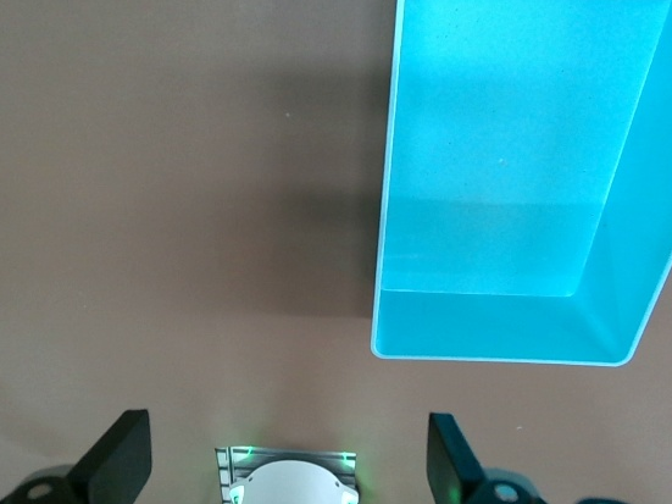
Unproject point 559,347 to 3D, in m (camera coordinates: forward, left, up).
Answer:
(0.457, -0.215, -0.092)

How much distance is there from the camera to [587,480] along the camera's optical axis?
0.665 m

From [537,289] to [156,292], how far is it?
0.423m

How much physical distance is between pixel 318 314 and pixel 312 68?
26.3 centimetres

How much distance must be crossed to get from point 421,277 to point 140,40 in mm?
356

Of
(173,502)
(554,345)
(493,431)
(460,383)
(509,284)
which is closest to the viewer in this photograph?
(554,345)

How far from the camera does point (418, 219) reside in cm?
48.3

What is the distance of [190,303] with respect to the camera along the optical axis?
0.535 metres

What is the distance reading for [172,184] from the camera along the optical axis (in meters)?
0.467

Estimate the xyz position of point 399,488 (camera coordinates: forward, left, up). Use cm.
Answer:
(68.3, -9.2, -34.4)

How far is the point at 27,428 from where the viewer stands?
64.0 cm

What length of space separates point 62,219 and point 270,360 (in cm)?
27.9

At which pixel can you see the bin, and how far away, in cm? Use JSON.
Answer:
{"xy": [386, 203], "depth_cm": 37.1}

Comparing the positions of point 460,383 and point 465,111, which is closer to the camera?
point 465,111

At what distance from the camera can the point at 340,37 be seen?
1.319 feet

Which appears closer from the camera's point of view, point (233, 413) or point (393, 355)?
point (393, 355)

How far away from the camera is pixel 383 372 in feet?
1.898

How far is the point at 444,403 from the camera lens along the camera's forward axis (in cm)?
60.1
